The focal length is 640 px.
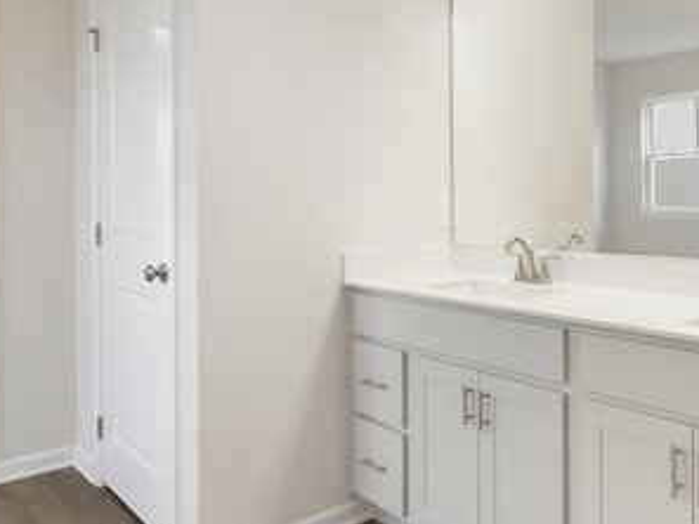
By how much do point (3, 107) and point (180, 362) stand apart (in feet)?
4.84

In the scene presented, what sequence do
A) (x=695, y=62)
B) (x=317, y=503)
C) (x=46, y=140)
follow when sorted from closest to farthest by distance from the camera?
(x=695, y=62), (x=317, y=503), (x=46, y=140)

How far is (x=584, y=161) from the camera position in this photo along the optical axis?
2.18 meters

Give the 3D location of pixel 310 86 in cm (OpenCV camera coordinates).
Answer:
(-13, -61, 217)

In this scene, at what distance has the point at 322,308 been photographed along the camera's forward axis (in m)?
2.28

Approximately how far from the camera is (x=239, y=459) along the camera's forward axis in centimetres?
212

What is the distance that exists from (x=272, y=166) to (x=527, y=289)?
1.00m

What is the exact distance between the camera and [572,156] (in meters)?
2.22

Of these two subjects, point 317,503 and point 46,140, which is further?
point 46,140

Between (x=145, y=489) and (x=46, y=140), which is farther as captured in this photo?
(x=46, y=140)

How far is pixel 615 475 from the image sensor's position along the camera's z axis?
159 centimetres

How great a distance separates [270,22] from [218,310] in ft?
3.11

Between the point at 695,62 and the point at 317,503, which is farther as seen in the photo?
the point at 317,503

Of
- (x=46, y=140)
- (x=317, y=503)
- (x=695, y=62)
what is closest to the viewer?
(x=695, y=62)

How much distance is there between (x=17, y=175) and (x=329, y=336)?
156cm

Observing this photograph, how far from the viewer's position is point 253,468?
2.16m

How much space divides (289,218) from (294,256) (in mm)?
130

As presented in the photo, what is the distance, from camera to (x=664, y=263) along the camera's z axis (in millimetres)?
1994

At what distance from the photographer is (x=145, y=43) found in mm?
2276

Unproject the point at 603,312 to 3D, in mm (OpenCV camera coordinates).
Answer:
(691, 133, 1706)

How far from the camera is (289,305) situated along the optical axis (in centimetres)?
219

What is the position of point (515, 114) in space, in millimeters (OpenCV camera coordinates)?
(650, -575, 2400)

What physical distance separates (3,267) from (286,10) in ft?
5.43
